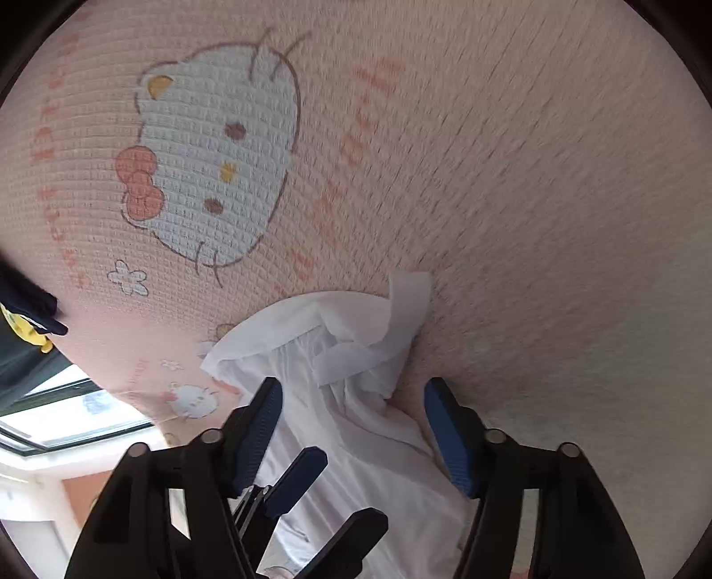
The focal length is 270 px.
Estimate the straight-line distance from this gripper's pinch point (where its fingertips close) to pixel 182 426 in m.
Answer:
0.670

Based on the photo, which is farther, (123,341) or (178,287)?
(123,341)

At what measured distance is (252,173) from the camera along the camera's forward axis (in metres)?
0.143

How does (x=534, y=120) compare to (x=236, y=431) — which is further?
(x=236, y=431)

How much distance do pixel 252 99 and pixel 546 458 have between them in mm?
222

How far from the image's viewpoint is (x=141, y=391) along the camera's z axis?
1.531ft

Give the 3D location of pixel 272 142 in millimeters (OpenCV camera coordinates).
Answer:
(-44, -86, 122)

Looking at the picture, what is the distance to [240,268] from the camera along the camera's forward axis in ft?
0.600

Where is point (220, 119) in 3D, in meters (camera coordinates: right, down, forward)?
(-0.088, -0.121, 0.132)

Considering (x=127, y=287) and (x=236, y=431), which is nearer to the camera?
(x=236, y=431)

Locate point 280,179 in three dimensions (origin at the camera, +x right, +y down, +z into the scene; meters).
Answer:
(-0.039, -0.065, 0.128)

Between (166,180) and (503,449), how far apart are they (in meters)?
0.251

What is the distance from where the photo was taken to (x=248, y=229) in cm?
16.2

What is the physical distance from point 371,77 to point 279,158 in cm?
6.7

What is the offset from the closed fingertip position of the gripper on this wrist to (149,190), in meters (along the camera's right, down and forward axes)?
(-0.166, -0.128, 0.028)

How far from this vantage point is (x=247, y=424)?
0.081m

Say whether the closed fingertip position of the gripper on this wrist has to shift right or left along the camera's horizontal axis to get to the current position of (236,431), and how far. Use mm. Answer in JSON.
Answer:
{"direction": "left", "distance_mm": 40}

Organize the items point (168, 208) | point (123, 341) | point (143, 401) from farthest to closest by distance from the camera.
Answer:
point (143, 401), point (123, 341), point (168, 208)

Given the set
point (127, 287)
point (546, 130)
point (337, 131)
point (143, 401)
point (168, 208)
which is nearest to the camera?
point (546, 130)

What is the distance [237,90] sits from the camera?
0.394 ft

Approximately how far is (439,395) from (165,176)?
0.227 m

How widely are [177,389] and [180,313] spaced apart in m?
0.326

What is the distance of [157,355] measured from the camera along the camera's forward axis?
0.347 meters

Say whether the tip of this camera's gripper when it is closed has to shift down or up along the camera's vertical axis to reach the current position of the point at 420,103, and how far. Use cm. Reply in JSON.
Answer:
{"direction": "up", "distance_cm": 10.1}

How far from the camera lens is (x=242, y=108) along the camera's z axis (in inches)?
5.03

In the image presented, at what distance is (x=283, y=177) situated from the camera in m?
0.126

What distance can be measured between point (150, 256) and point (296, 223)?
17.5 centimetres
